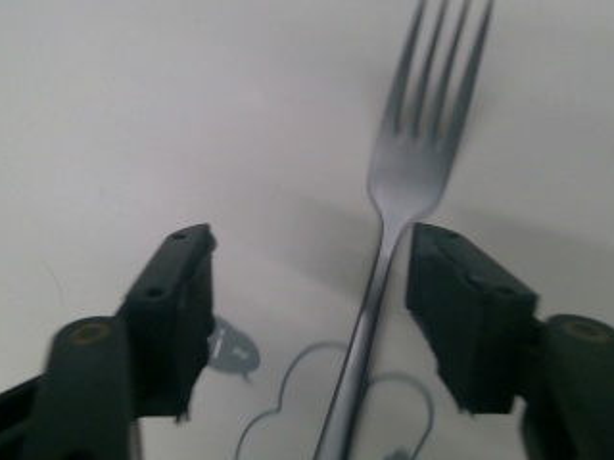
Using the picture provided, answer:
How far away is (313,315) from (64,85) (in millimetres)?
137

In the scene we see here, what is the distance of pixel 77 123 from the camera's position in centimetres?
16.3

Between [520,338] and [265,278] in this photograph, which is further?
[265,278]

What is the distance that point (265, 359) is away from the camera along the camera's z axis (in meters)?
0.147

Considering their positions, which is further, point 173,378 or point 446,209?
point 446,209

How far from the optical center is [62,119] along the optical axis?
0.164 meters

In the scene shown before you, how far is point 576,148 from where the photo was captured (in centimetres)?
12.7

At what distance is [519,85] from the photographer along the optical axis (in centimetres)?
13.0

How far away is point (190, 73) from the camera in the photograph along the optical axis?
0.153 m

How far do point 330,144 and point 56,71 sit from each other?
120mm

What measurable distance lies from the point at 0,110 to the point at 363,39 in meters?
0.156

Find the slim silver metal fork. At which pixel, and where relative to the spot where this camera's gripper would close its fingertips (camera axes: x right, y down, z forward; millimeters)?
(394, 240), offset (28, -3, 25)

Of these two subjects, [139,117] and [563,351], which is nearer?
[563,351]

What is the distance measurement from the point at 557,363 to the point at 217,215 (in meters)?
0.114

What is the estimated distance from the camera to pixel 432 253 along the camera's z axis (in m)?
0.091

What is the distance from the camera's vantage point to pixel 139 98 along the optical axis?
0.515 feet

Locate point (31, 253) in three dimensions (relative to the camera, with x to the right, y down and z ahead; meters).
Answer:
(-0.116, 0.010, 0.167)

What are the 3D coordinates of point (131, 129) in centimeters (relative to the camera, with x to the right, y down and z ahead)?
(-6.9, -3.9, 15.8)
